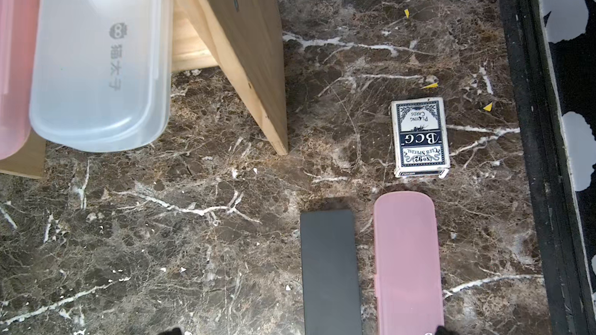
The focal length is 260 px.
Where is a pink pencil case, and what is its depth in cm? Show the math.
Position in the image: (406, 237)
Opposite edges: (375, 293), (441, 289)
Size in pixels = sqrt((441 - 375)^2 + (293 - 289)^2) = 66 px
Physical size: about 7.9 cm
Distance from the camera = focal length * physical size / size in pixels = 260 * 7.9 / 66 = 31.1 cm
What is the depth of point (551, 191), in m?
0.355
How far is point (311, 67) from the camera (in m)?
0.385
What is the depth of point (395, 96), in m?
0.368
